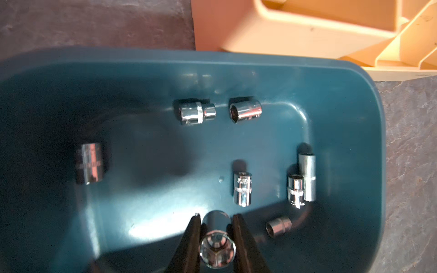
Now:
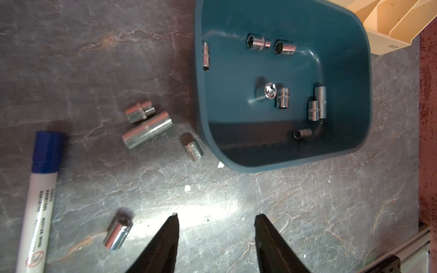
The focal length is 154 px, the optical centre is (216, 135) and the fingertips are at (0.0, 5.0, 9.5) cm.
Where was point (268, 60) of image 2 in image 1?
[219, 131]
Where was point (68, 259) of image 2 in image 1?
out of view
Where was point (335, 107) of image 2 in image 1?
[329, 185]
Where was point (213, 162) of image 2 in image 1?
out of view
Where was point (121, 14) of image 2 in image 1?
out of view
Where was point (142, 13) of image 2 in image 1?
out of view
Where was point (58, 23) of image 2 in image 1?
out of view
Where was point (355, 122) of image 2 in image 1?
[359, 222]
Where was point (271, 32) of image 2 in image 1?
[219, 93]
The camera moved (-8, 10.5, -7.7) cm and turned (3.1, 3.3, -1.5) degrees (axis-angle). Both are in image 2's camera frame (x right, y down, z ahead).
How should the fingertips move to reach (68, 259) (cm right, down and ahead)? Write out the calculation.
In image 1: out of view, so can't triangulate
Depth: about 13.9 cm
Right of the camera: about -13.5 cm
Down from the camera: about 10.6 cm
Offset = (right, down, depth) - fingertips = (-13.5, 10.6, 13.9) - (0.0, 5.0, 9.5) = (-13.5, 5.6, 4.4) cm
Would closing now pinch that exact spot? no
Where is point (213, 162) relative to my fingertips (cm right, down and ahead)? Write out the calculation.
In image 1: out of view, so can't triangulate
Depth: about 19.2 cm
Right of the camera: about -0.4 cm
Down from the camera: about 3.2 cm
Offset = (right, down, depth) - fingertips = (-0.4, 3.2, 19.2) - (0.0, 5.0, 9.5) = (-0.4, -1.8, 9.7) cm
Would closing now pinch that exact spot? no
